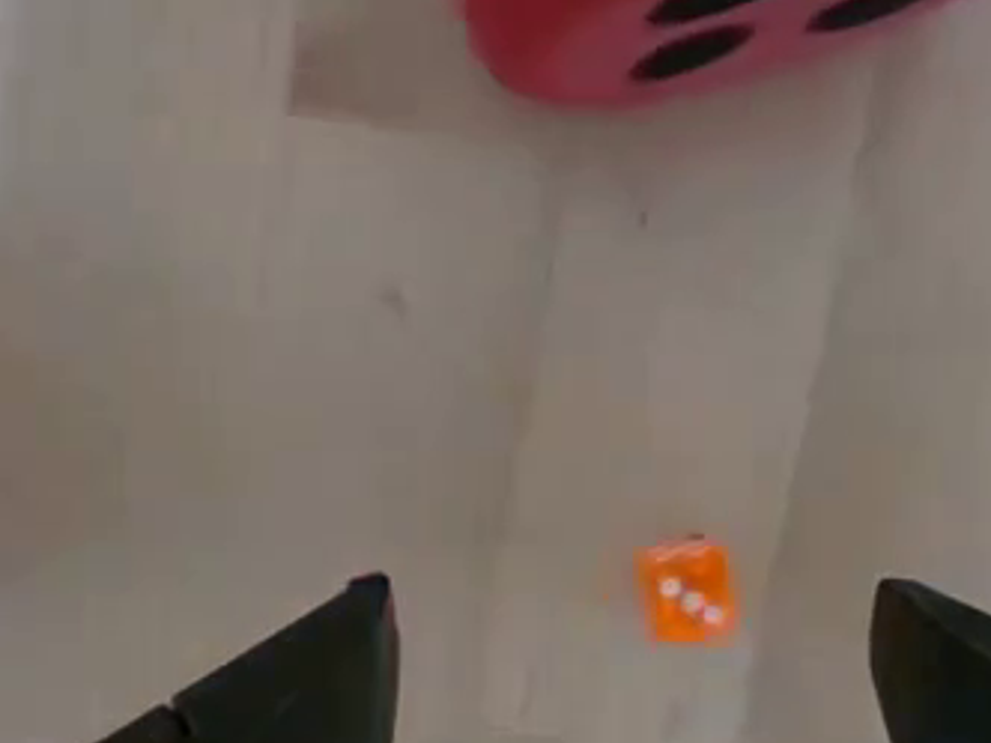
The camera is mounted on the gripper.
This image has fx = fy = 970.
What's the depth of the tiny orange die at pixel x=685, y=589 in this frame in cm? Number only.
16.6
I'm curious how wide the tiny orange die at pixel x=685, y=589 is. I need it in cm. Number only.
1.6
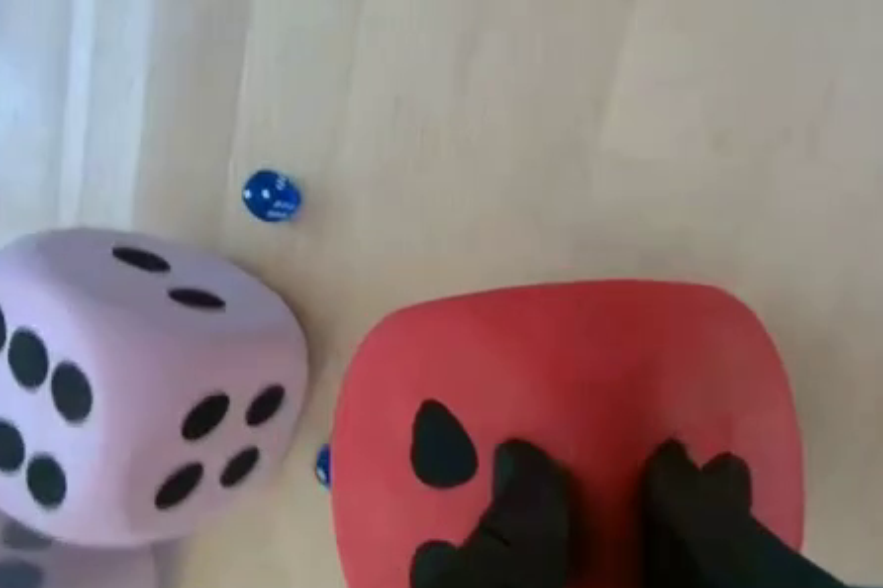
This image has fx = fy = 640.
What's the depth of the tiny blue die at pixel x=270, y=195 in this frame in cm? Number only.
22.8
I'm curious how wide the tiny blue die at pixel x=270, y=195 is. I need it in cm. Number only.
2.1
